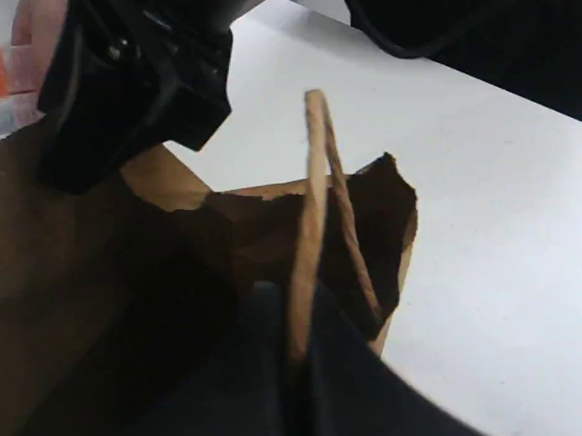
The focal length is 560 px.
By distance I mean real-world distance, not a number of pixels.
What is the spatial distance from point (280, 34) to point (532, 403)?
50.3cm

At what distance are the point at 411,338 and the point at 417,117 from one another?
26.5cm

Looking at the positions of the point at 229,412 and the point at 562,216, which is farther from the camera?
the point at 562,216

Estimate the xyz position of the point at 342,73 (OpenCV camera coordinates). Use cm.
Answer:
(6.1, -17.1, 66.3)

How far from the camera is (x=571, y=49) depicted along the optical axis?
26.81 inches

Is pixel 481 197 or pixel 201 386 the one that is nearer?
pixel 201 386

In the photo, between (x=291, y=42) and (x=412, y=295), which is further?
(x=291, y=42)

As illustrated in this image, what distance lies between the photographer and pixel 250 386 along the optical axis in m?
0.077

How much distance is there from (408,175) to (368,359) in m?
0.493

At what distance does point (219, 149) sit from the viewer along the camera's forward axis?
0.583 metres

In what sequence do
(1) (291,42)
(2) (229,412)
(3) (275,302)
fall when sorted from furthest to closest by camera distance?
(1) (291,42) > (3) (275,302) > (2) (229,412)

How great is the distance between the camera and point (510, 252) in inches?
20.08

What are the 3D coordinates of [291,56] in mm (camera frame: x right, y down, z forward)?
(0, -198, 683)

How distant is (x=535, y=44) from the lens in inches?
26.91

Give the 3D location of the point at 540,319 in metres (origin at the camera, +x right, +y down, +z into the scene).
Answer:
(0.201, 0.081, 0.470)

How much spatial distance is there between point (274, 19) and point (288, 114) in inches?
7.36

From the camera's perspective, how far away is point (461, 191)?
553 millimetres

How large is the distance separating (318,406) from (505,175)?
540 mm

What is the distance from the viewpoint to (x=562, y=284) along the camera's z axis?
49.1cm

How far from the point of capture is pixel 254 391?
0.246 feet

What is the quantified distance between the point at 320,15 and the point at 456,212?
1.156ft

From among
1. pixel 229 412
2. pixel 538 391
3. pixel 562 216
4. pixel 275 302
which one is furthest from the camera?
pixel 562 216

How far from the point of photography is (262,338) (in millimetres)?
92
